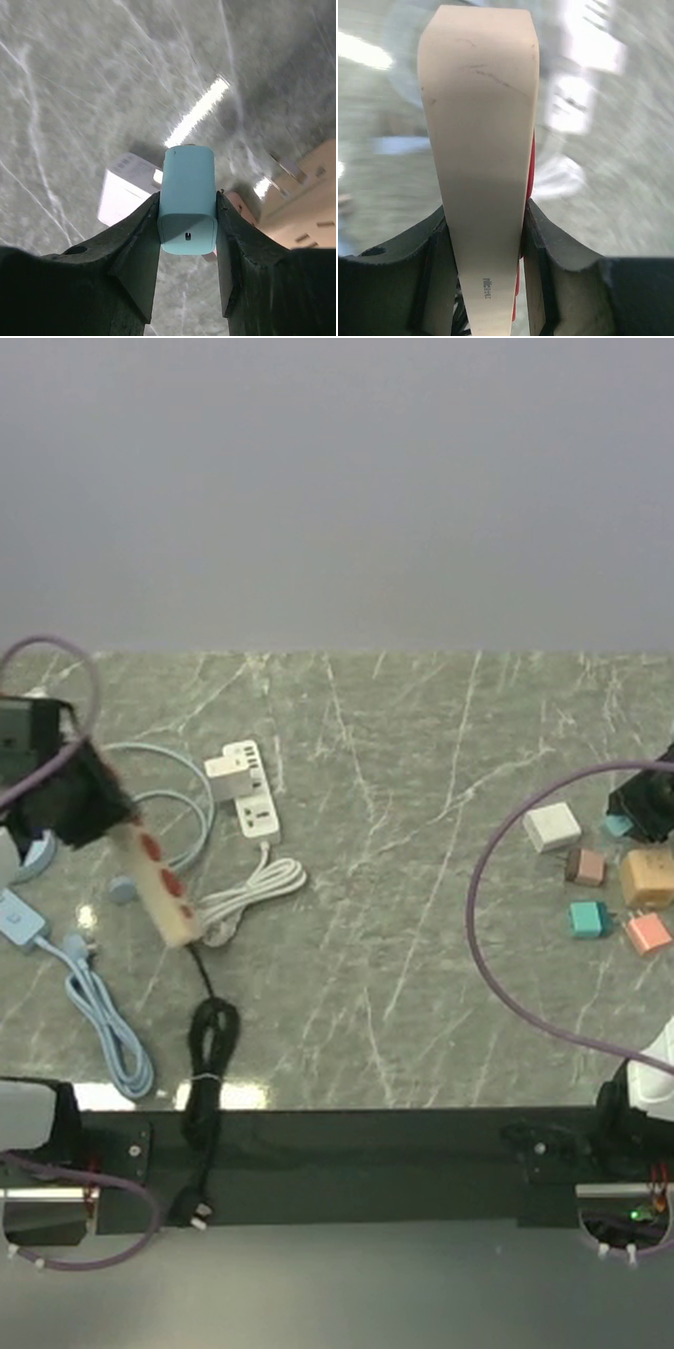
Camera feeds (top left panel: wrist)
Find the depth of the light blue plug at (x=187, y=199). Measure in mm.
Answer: 126
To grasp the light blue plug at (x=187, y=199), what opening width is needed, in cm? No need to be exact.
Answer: 3
